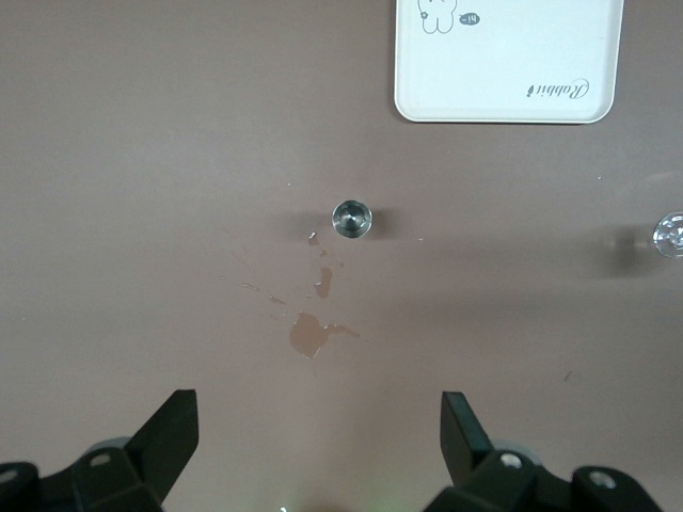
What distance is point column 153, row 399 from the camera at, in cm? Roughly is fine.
67 centimeters

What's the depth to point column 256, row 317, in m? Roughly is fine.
0.64 meters

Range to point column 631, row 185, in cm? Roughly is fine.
60 centimeters

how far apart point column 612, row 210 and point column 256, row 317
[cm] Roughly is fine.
56 centimeters

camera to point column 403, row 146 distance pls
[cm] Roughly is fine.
60 centimeters

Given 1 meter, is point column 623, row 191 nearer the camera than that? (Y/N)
Y

